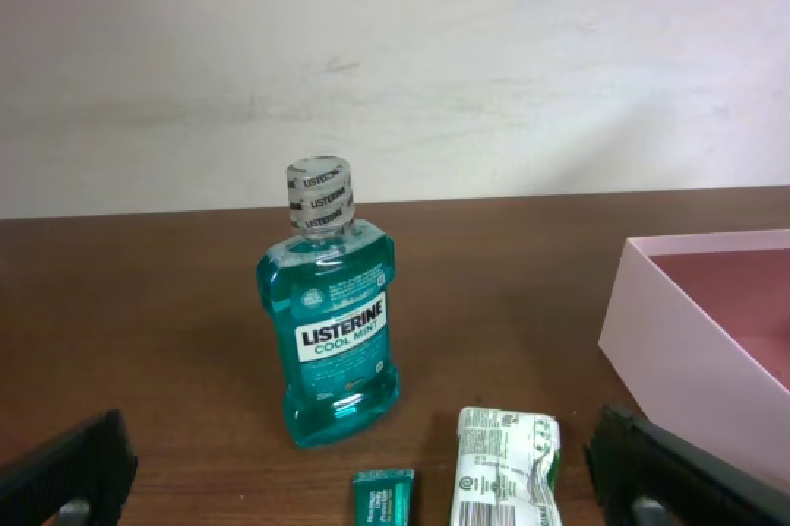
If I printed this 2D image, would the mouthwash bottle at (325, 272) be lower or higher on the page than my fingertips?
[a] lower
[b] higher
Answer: [b]
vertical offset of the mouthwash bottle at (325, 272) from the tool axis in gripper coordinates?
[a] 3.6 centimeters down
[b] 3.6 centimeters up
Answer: [a]
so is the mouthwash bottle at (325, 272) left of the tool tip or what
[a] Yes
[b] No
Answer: [a]
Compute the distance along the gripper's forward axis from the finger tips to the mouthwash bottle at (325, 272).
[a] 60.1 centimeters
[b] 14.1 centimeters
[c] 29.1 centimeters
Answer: [b]
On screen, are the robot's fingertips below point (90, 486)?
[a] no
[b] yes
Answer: [a]
